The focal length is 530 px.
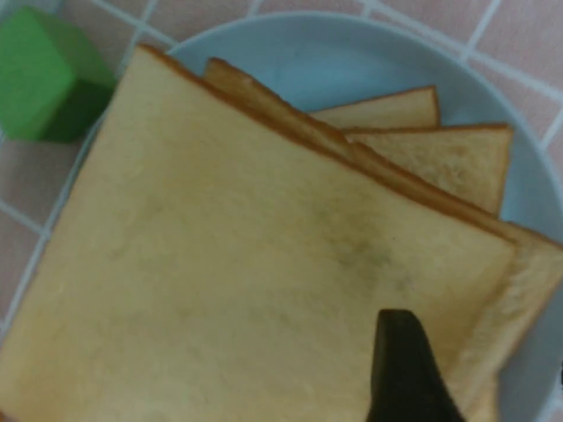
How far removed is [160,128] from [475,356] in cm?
11.7

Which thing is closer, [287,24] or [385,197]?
[385,197]

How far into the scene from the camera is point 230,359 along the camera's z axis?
16.3 centimetres

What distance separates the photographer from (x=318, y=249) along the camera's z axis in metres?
0.16

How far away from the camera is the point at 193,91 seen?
16.4 cm

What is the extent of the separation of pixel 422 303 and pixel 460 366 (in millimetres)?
21

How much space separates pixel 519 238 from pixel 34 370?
16.0cm

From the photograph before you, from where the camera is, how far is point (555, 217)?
0.618 feet

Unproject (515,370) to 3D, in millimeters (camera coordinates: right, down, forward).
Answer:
(86, 59, 194)

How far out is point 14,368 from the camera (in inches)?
7.14

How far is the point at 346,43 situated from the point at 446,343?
0.371 feet

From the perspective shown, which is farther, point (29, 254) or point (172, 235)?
point (29, 254)

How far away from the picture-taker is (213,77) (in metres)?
0.17

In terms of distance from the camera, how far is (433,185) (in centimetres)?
16.2

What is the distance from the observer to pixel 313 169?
160 millimetres

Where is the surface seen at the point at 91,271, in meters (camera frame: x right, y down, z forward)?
(-0.062, 0.020, 0.173)

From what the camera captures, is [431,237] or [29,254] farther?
[29,254]

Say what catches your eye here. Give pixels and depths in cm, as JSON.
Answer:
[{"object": "top slice", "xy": [237, 264], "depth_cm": 16.3}, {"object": "green cube", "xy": [34, 76], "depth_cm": 21.1}]
